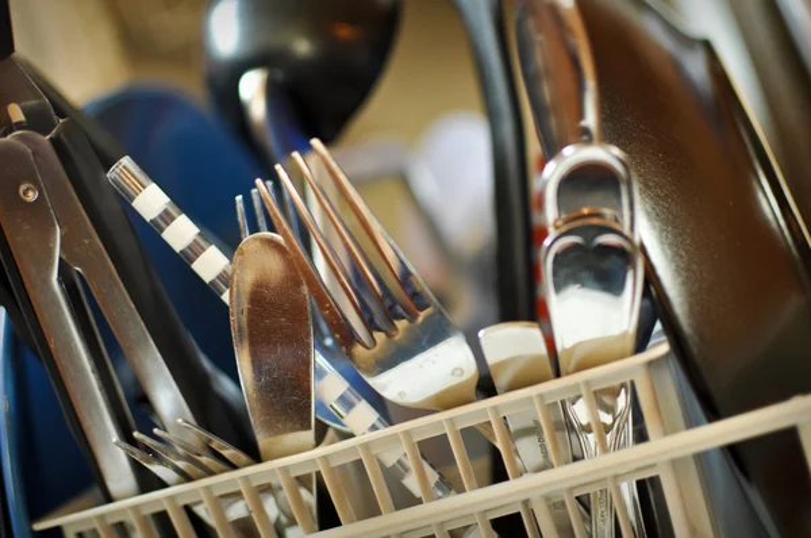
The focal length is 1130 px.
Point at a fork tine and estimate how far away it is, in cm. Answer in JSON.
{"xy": [350, 248], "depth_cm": 28.1}
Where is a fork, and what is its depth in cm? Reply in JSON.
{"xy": [383, 308], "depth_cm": 27.8}
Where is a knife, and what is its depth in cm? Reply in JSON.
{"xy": [273, 346], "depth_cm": 28.3}
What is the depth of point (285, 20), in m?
0.383
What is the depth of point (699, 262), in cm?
28.3
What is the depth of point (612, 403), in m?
0.277
